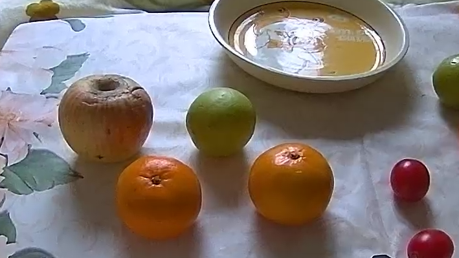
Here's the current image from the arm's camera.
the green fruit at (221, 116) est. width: 51 mm.
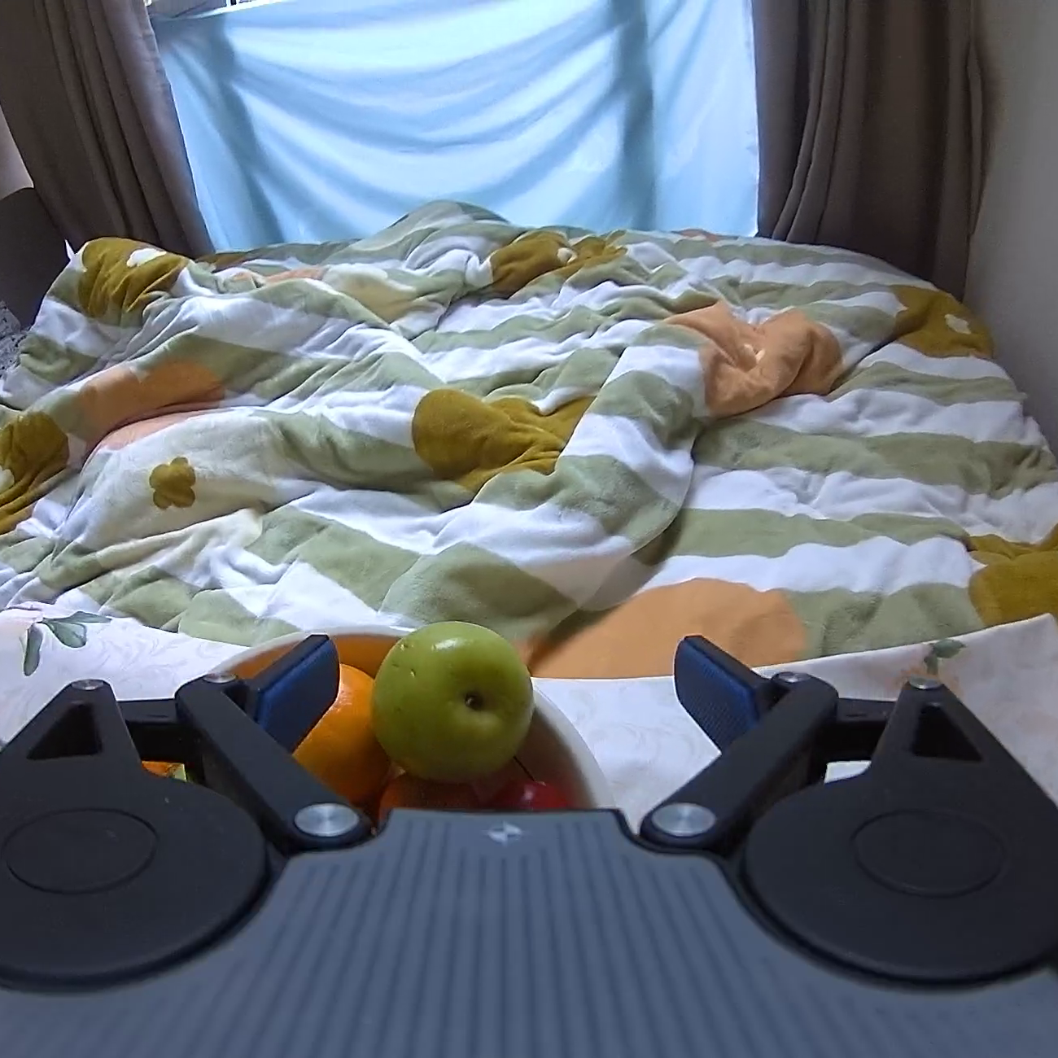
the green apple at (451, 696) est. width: 49 mm.
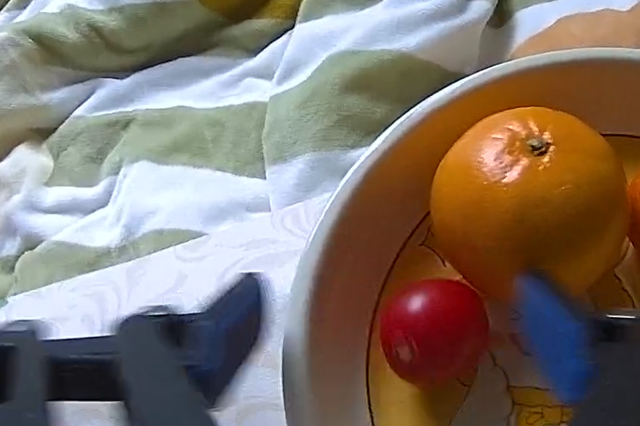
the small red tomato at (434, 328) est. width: 30 mm.
